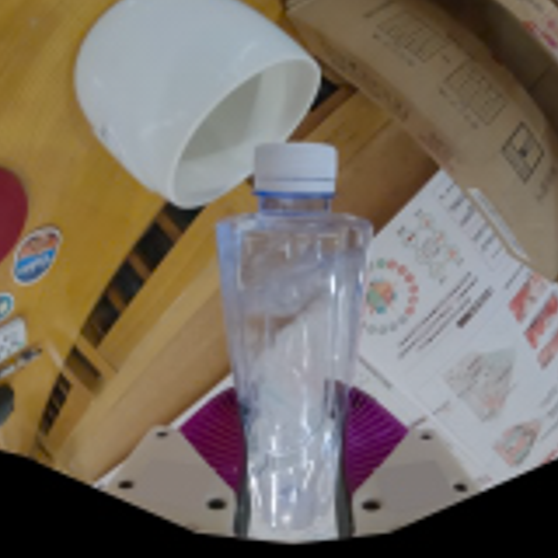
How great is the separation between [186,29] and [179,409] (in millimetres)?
481

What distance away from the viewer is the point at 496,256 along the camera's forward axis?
1.001 ft

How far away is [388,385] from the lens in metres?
0.35

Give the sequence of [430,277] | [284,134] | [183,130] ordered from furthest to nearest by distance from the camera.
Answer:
[430,277]
[284,134]
[183,130]

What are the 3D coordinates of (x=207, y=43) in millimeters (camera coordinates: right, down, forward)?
(-24, -75, 74)

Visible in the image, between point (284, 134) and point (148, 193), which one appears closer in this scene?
point (284, 134)

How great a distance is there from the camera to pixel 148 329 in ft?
1.28

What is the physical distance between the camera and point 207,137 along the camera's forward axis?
14.7 cm

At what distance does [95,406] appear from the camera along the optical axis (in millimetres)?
473

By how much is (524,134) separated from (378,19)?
5.63 inches

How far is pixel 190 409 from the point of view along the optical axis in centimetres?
41.2

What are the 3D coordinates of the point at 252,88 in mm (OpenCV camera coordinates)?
(-14, -96, 133)

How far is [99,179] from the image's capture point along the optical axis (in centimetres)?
19.5

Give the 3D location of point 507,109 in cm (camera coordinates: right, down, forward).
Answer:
(17.1, -12.7, 15.2)

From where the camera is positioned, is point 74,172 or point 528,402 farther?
point 528,402

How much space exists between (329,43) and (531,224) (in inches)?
7.96

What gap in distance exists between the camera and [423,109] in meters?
0.17

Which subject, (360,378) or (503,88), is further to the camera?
(360,378)

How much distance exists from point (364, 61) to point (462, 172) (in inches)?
4.47

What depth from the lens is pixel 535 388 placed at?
0.33 metres

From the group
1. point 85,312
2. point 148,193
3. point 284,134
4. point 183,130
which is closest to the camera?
point 183,130

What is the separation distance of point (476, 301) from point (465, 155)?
0.729 ft

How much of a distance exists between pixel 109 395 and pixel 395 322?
1.596 feet
